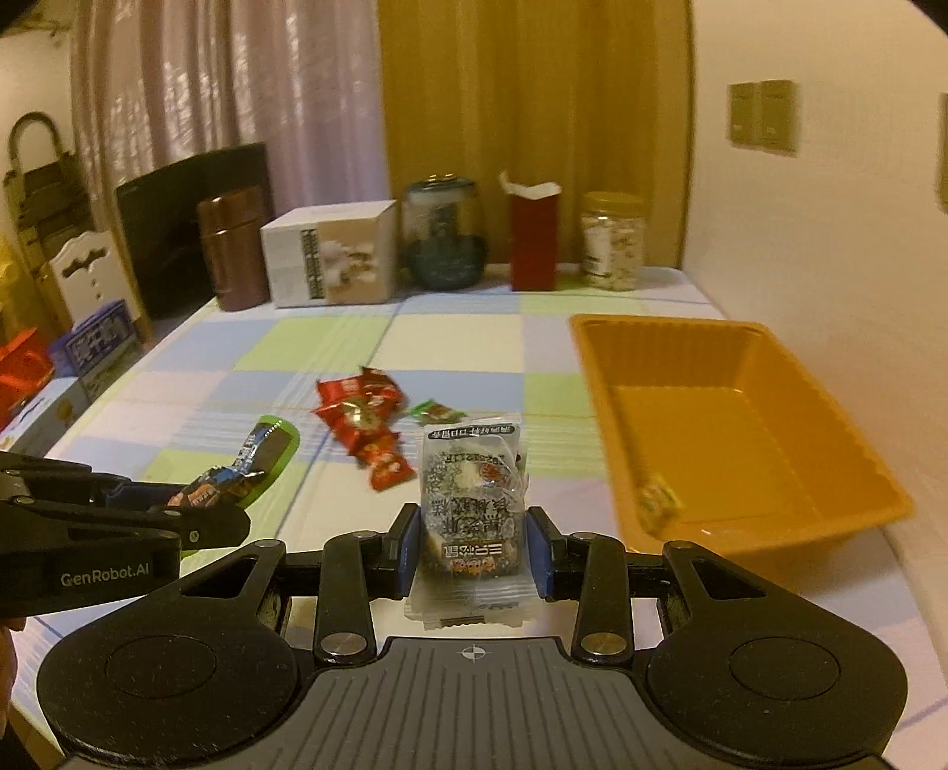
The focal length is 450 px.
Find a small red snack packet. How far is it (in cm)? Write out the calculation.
Location: (380, 388)
Endpoints: (362, 374), (397, 409)
Apparent span = sqrt((397 - 362)^2 + (409 - 374)^2) = 49 px
Real span: about 4.6 cm
Depth = focal length * real span / apparent span = 450 * 4.6 / 49 = 42.2 cm
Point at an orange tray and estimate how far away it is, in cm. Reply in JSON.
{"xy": [709, 413], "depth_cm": 37.0}
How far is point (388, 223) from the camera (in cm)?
59.8
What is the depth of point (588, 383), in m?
0.305
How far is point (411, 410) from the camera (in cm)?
38.4
